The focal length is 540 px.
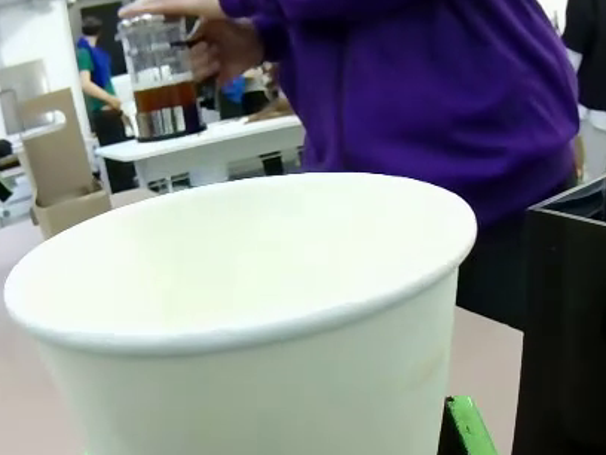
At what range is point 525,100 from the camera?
0.486 m

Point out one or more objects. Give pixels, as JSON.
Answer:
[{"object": "jug", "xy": [164, 91]}]

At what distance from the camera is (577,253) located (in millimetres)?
144

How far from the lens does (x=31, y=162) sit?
629 mm

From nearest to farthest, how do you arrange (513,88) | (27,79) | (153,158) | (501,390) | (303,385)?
(303,385) < (501,390) < (513,88) < (153,158) < (27,79)

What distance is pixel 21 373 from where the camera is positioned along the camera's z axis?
0.386 m

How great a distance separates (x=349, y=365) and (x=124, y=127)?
4725mm

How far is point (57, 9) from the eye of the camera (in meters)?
5.591

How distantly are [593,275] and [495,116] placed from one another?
0.381 m

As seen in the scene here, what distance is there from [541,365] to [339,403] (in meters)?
0.123

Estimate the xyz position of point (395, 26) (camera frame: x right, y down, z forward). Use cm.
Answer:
(9.3, -19.9, 50.6)

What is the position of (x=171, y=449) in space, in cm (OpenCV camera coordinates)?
(-1.8, 3.2, 7.1)

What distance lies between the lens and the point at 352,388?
0.229 feet

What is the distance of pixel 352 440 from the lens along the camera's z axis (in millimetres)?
73

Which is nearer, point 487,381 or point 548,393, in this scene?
point 548,393

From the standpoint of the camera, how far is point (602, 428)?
148 mm

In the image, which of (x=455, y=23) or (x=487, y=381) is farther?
(x=455, y=23)

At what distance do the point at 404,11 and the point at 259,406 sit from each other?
50.5cm
